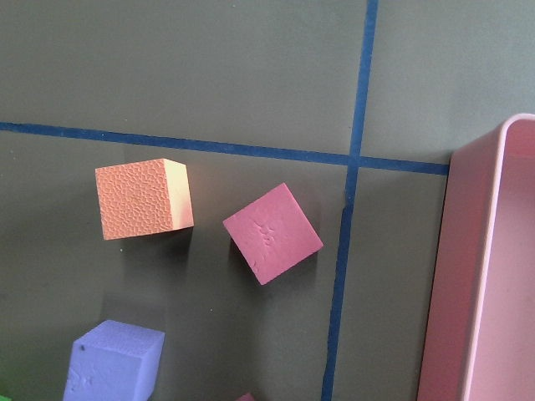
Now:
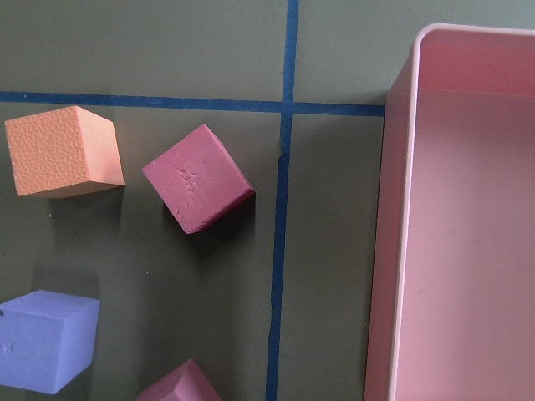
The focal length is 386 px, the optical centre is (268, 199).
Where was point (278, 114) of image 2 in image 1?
[345, 167]
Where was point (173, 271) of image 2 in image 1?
[236, 309]
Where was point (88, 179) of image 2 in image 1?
[171, 228]
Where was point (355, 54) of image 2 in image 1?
[423, 114]
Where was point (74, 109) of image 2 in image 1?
[162, 161]
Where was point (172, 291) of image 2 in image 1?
[234, 329]
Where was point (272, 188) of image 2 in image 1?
[335, 237]
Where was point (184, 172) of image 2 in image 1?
[262, 227]
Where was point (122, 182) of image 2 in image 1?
[192, 223]
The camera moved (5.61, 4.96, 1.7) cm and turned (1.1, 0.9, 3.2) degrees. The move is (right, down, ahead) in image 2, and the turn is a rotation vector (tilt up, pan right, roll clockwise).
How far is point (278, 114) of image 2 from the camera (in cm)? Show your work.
Match in image 1: (345, 167)
Lens distortion: small
Corrected for the turn = (345, 167) rotated by (-1.1, -0.9, -3.2) degrees = (337, 170)
Disparity in x = 337 - 278 = 59 px
Pixels from centre = 337 - 268 = 69 px
Depth = (focal length * move right - pixels from centre * move ahead) / disparity = (386 * 5.61 - 69 * 1.7) / 59 = (2165.46 - 117.3) / 59 = 2048.16 / 59 = 34.7 cm
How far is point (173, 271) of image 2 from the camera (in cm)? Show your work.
Match in image 1: (236, 309)
Lens distortion: small
Corrected for the turn = (236, 309) rotated by (-1.1, -0.9, -3.2) degrees = (236, 319)
Disparity in x = 236 - 173 = 63 px
Pixels from centre = 236 - 268 = -32 px
Depth = (focal length * move right - pixels from centre * move ahead) / disparity = (386 * 5.61 - (-32) * 1.7) / 63 = (2165.46 - (-54.4)) / 63 = 2219.86 / 63 = 35.2 cm
